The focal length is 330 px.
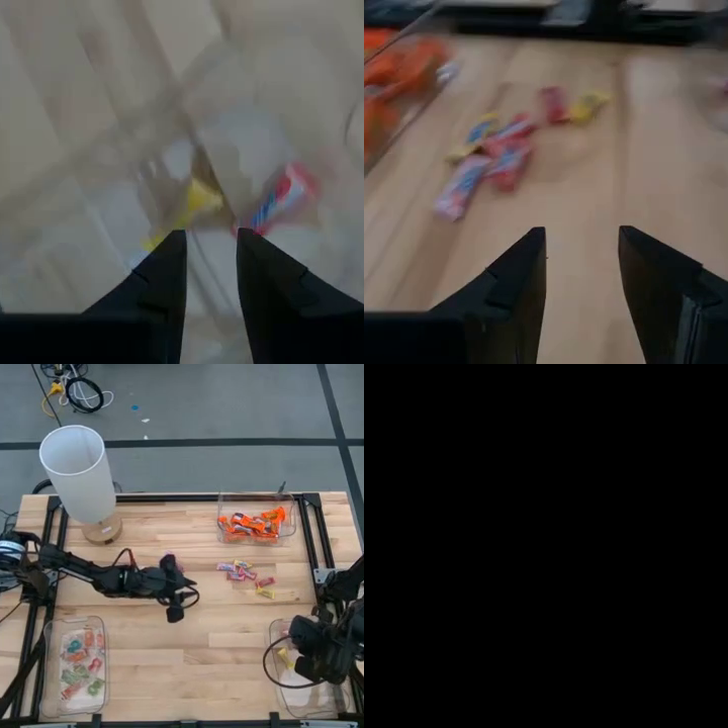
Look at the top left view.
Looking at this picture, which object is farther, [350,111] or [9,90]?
[9,90]

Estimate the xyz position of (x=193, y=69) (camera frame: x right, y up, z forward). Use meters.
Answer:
(0.008, 0.078, 0.227)

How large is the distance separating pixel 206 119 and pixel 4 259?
0.613ft

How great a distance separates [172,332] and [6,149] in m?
0.23

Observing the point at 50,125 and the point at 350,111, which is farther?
the point at 50,125

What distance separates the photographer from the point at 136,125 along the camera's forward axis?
9.18 inches

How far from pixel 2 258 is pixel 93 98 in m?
0.14

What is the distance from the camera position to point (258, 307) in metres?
0.08

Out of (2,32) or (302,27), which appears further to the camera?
(2,32)

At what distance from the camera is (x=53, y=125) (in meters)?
0.24

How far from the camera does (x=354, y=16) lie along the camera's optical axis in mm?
215

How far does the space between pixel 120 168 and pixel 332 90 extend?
15.3 centimetres

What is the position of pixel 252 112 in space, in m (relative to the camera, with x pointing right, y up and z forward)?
(0.047, 0.047, 0.224)

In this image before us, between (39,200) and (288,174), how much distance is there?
180 mm

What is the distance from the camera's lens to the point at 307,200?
0.734ft

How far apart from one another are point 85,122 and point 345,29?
18.6 centimetres

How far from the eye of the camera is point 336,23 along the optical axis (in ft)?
0.71

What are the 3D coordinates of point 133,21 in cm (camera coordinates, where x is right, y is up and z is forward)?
(-3.4, 11.2, 22.9)

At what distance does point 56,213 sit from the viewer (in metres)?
0.24

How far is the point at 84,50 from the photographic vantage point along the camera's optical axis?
0.23 meters

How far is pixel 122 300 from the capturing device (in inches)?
2.40
